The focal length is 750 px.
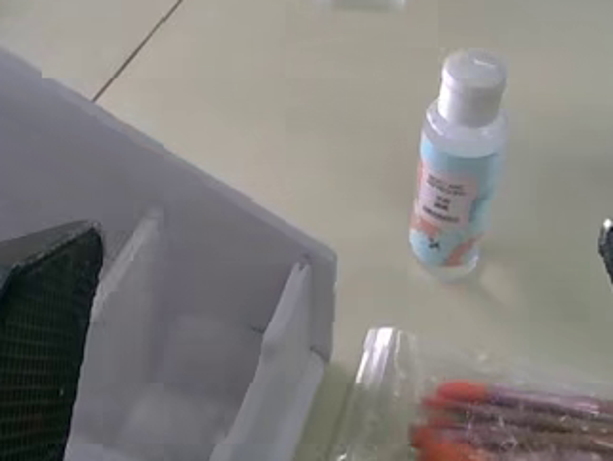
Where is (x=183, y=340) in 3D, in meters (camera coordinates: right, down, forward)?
(-0.047, 0.042, 0.292)

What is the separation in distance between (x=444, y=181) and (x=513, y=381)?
81 millimetres

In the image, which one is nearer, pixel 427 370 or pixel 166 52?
pixel 427 370

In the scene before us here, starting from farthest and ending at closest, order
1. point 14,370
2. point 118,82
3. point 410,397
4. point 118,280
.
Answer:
point 118,82
point 410,397
point 118,280
point 14,370

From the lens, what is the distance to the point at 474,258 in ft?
1.098

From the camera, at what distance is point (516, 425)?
28.2 centimetres

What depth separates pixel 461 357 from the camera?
0.305 metres

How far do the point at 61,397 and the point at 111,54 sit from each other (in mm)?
404

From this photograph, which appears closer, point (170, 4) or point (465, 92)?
point (465, 92)

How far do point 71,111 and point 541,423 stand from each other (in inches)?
7.84

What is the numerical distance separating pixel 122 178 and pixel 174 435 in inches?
3.81

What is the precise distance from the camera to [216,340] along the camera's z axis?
11.48 inches

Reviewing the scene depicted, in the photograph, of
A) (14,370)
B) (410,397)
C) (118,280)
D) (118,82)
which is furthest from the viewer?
(118,82)

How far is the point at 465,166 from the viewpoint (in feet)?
0.946

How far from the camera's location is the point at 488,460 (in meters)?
0.273

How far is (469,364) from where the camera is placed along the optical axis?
30.3 cm

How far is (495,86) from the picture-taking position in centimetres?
27.1

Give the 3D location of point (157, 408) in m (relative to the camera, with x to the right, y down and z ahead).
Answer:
(-0.055, 0.065, 0.281)

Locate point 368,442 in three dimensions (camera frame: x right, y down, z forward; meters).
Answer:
(0.022, 0.077, 0.281)

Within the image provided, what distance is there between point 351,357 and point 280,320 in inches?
3.10

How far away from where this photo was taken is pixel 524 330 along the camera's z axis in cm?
31.3

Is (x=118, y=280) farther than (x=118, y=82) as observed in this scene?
No
